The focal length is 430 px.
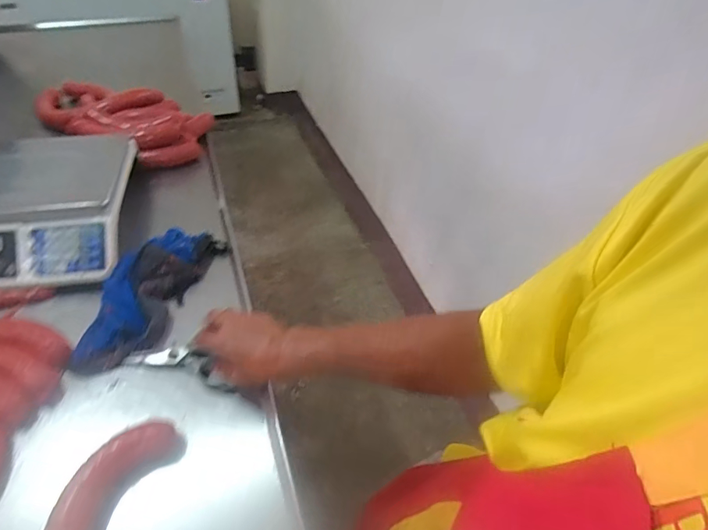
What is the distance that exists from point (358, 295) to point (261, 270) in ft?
1.315

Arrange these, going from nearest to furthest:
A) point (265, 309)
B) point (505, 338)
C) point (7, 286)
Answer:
point (505, 338), point (7, 286), point (265, 309)

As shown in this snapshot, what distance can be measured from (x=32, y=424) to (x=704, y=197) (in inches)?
26.78

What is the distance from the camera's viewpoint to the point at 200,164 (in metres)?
0.924

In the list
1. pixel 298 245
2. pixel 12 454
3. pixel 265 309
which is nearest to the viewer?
pixel 12 454

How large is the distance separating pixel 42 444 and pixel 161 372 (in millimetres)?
155

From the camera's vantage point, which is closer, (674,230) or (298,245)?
(674,230)

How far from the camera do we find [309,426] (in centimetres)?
122.8

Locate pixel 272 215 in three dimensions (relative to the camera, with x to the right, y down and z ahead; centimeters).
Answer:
(-38.6, -23.4, 201.6)

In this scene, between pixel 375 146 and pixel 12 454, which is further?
pixel 375 146

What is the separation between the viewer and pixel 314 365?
45.7 cm

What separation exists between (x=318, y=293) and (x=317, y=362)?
4.041 feet

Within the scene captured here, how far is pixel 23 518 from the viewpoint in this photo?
0.440 metres

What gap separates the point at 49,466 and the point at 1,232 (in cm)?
36.0

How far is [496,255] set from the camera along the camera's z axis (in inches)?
55.34

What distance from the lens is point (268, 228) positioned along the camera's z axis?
195.4 centimetres

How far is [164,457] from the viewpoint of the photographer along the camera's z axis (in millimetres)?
474

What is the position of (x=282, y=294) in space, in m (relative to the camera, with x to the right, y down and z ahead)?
(-0.277, 0.113, 1.655)

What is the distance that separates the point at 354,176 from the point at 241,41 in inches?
48.01

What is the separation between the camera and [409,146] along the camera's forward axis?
1.371m

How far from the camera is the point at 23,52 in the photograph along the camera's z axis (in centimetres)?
157.0

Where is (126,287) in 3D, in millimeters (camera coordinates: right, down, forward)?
(-328, 32, 597)

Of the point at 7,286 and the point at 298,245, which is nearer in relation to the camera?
the point at 7,286
